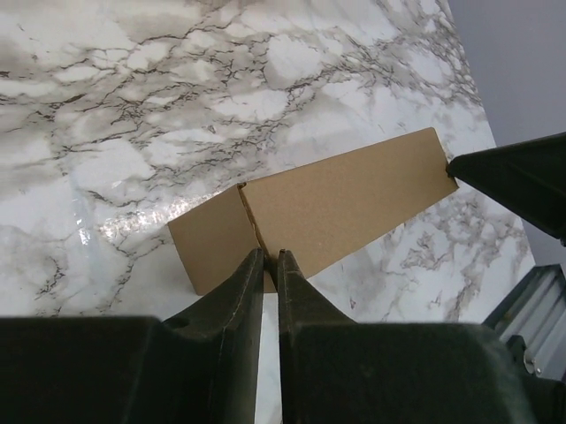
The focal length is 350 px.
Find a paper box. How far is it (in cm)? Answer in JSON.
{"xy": [345, 208], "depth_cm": 18.1}
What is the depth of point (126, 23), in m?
0.23
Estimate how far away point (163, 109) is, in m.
0.23
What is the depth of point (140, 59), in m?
0.23
